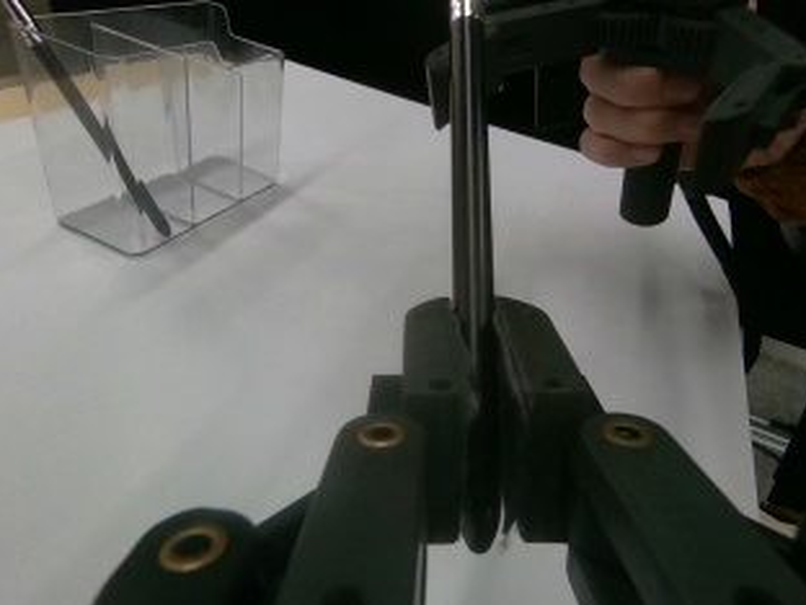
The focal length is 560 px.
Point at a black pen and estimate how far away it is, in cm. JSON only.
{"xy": [96, 130], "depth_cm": 25.1}
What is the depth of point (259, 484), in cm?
20.0
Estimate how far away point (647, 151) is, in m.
0.245
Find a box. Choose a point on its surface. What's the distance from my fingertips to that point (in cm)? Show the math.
Where the fingertips would meet: at (466, 348), depth ≈ 11.4 cm
Box: at (153, 91), depth ≈ 25.6 cm
Forward = object depth − fingertip depth = 25.6 − 11.4 = 14.2 cm
Right of the fingertips ≈ -13.1 cm
Down from the fingertips ≈ -10.8 cm
Total distance = √(forward² + right² + down²) = √(14.2² + (-13.1)² + (-10.8)²) = 22.1 cm
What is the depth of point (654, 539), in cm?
5.4
